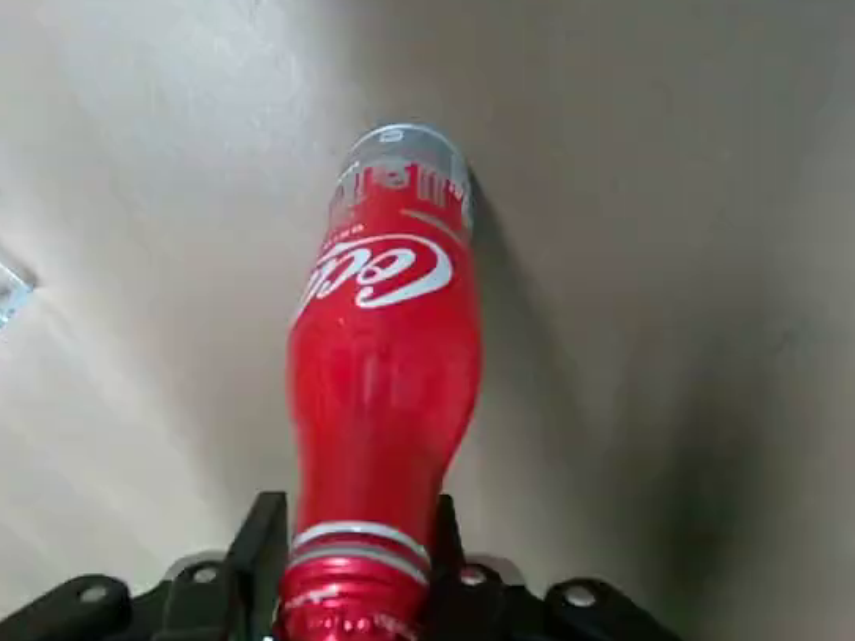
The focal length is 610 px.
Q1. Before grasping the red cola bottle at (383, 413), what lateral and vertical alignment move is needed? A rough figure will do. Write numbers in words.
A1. right: eight millimetres, up: thirty-five millimetres

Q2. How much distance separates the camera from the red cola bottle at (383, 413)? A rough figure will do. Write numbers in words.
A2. one hundred thirty millimetres

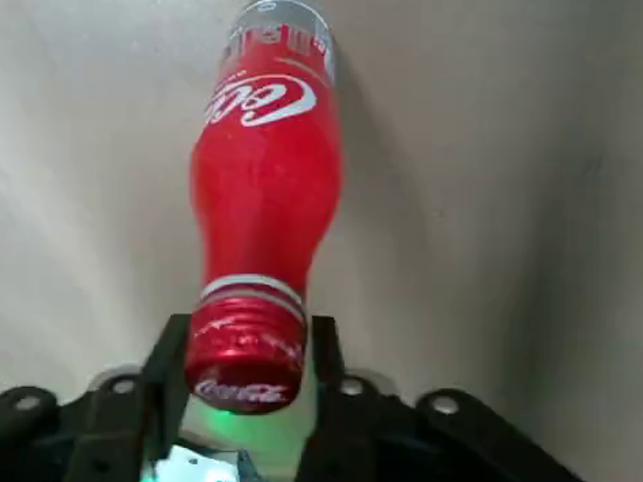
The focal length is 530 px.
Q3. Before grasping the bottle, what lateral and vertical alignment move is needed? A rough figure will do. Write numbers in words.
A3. right: four millimetres, up: fifty-three millimetres

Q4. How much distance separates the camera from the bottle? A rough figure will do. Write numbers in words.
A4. one hundred fifty-one millimetres

